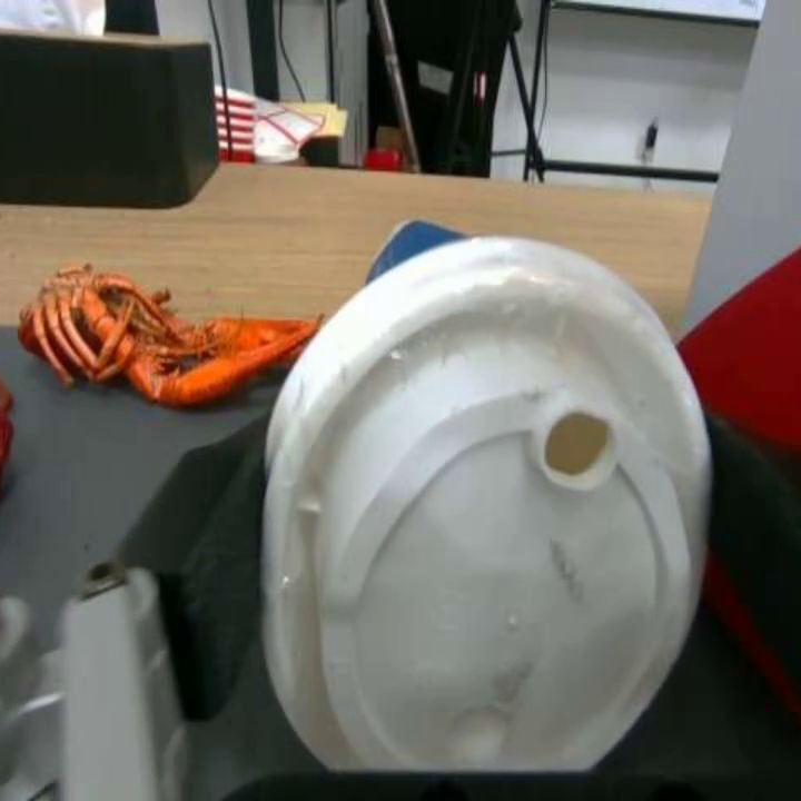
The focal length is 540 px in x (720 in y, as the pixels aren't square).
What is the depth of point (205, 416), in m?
0.211
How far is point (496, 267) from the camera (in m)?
0.097
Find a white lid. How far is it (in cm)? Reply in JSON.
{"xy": [487, 443], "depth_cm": 9.3}
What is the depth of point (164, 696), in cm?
7.4
